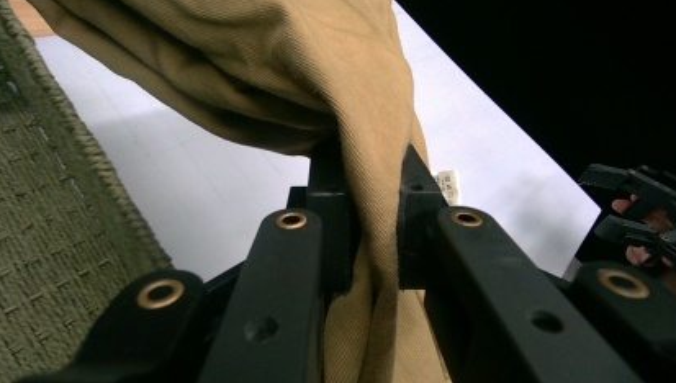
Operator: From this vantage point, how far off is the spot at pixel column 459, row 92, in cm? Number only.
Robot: 53.8
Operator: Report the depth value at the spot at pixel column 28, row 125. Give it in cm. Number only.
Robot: 26.9
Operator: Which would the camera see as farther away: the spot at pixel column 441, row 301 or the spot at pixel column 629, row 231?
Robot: spot at pixel column 629, row 231
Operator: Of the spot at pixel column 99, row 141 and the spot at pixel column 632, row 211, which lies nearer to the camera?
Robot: spot at pixel column 99, row 141
